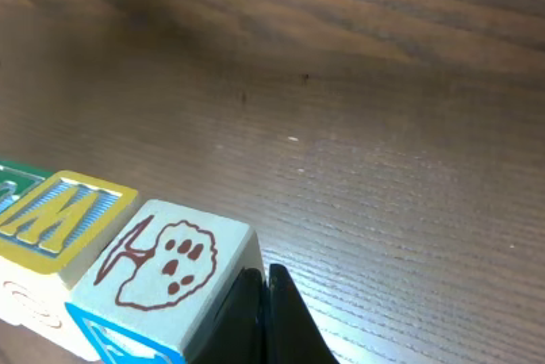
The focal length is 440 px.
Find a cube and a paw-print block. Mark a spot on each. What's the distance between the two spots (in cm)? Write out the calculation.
Cube: at (37, 246), depth ≈ 10.0 cm
Paw-print block: at (152, 288), depth ≈ 8.8 cm
Difference across the image ≈ 3.0 cm
Depth difference = 10.0 - 8.8 = 1.2 cm
Total distance = √(difference across the image² + depth difference²) = √(3.0² + 1.2²) = 3.2 cm
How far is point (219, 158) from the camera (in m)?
0.255
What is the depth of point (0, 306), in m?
0.119
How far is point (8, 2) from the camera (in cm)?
32.6
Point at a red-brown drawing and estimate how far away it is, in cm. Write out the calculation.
Position in the image: (176, 267)
Edges: (123, 306), (195, 225)
Apparent size = √((195 - 123)² + (306 - 225)²) = 108 px
True size ≈ 2.2 cm
Distance = focal length · true size / apparent size = 440 · 2.2 / 108 = 9.0 cm
